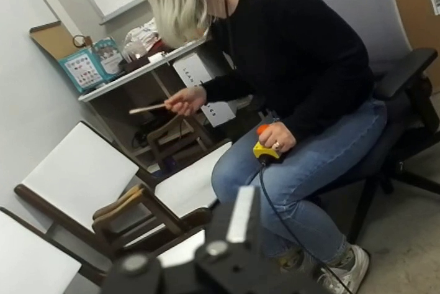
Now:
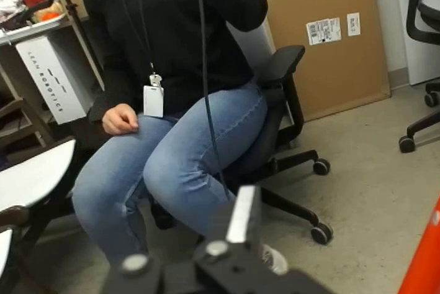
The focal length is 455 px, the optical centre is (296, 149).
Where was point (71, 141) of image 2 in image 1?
[228, 143]
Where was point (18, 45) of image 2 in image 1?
[174, 64]
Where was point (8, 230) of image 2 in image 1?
[201, 231]
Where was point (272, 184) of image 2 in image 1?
[412, 163]
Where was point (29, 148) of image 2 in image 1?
[189, 148]
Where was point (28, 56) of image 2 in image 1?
[183, 72]
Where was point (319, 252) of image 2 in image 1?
out of view
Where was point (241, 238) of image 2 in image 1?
on the gripper
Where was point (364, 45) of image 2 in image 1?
out of view
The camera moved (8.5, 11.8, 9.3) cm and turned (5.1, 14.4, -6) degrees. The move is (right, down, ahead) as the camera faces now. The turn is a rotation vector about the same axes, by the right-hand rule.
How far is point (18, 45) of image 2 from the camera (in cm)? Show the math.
Same point in image 1: (174, 64)
Lens distortion: small
Corrected for the turn = (174, 64) rotated by (-5.1, -14.4, 6) degrees = (51, 79)
Parallax in y = 79 - 45 = 34 px
Pixels from centre = 79 - 149 = -70 px
Depth = (focal length × move down - pixels from centre × move ahead) / parallax = (455 × 11.8 - (-70) × 9.3) / 34 = (5369 - (-651)) / 34 = 6020 / 34 = 177.1 cm
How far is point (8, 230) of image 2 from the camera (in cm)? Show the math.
Same point in image 1: (201, 231)
Lens distortion: small
Corrected for the turn = (201, 231) rotated by (-5.1, -14.4, 6) degrees = (57, 266)
Parallax in x = 57 - 8 = 49 px
Pixels from centre = 57 - 296 = -239 px
Depth = (focal length × move right - pixels from centre × move ahead) / parallax = (455 × 8.5 - (-239) × 9.3) / 49 = (3867.5 - (-2222.7)) / 49 = 6090.2 / 49 = 124.3 cm
